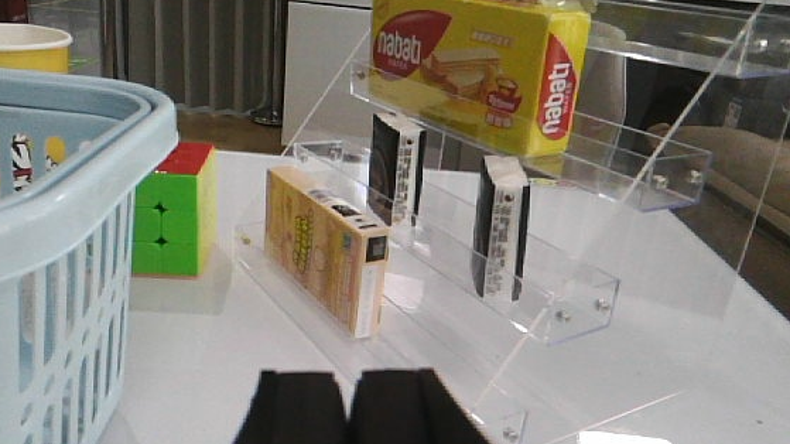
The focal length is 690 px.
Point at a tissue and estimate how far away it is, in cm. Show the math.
Location: (502, 229)
Opposite edges: (495, 296), (506, 158)
Apparent size = √((506 - 495)² + (296 - 158)²) = 138 px
Actual size ≈ 8.3 cm
Depth = focal length × actual size / apparent size = 690 × 8.3 / 138 = 41.5 cm
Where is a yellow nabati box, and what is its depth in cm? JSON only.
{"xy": [481, 53], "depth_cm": 47.4}
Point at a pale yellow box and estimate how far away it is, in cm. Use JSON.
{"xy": [327, 252], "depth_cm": 51.3}
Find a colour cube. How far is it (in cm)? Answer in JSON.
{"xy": [171, 208], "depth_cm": 55.1}
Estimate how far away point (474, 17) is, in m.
0.475
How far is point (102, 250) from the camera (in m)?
0.318
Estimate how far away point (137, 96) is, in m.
0.367
